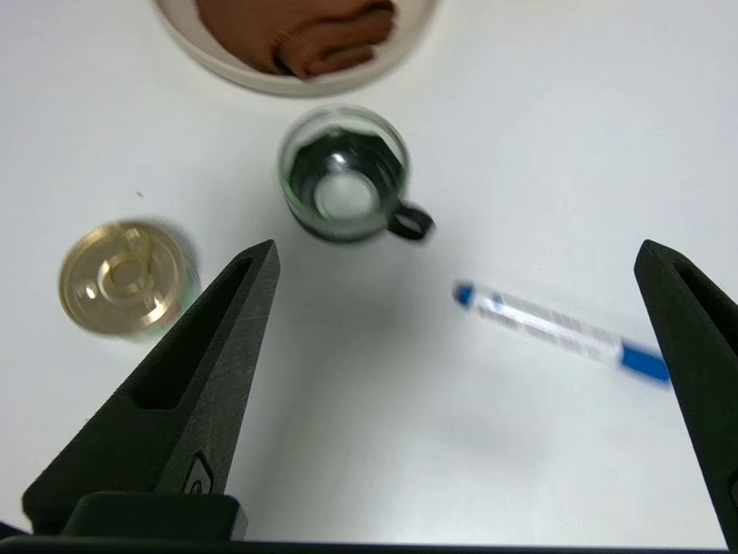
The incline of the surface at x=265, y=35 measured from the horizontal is 22 deg.
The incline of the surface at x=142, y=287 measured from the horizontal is 1 deg.
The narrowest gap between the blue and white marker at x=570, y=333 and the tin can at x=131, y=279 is 155 millimeters.
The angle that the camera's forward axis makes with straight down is 18 deg.
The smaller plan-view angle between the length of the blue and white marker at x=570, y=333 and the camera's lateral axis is 21 deg.
